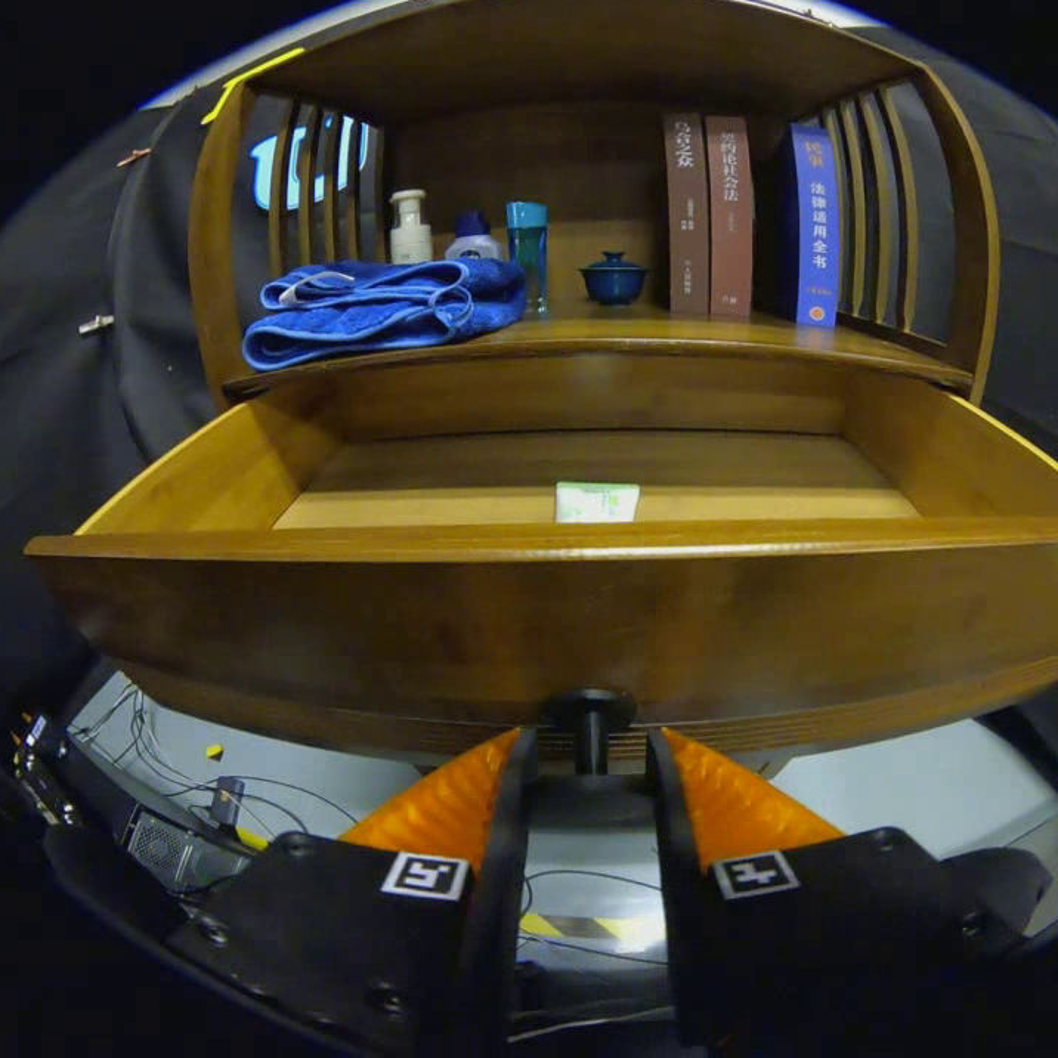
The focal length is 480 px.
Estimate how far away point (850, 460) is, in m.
0.389
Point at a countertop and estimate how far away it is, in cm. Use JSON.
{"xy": [676, 337], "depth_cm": 26.7}
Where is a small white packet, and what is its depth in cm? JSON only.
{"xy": [596, 501], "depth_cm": 30.6}
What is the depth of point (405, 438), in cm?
43.8
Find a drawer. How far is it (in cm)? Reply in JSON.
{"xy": [585, 616], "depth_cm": 12.1}
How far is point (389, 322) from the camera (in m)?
0.250
